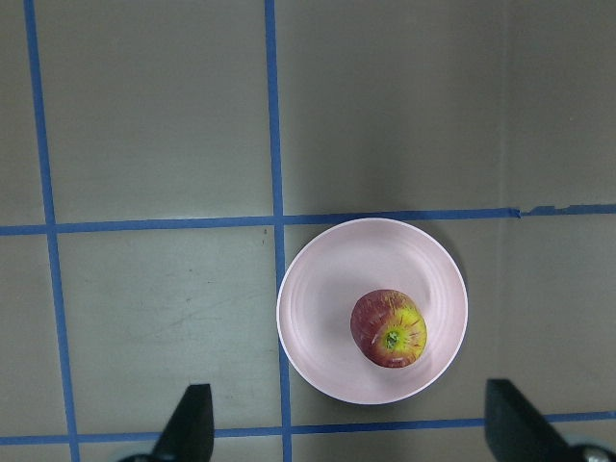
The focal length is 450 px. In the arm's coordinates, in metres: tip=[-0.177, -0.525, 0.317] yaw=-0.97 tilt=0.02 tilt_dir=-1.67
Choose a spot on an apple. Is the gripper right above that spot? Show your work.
Apple: at (389, 329)
Spot straight below the gripper: (317, 253)
Offset right in the image ≈ 0.064 m
Offset up in the image ≈ -0.064 m
Image right, in the arm's axes = (cos(yaw), sin(yaw)) = (cos(-0.97), sin(-0.97)) = (0.565, -0.825)
Image up, in the arm's axes = (-sin(yaw), cos(yaw)) = (0.825, 0.565)
Move = offset right × image right + offset up × image up = 0.064 × (0.565, -0.825) + (-0.064) × (0.825, 0.565) = (-0.017, -0.089) m
New position = tip + move = (-0.177, -0.525) + (-0.017, -0.089) = (-0.194, -0.614) m
Distance to move = √((-0.017)² + (-0.089)²) = 0.091 m
Lined up (within 0.02 m)? 0.091 ≥ 0.02, so no
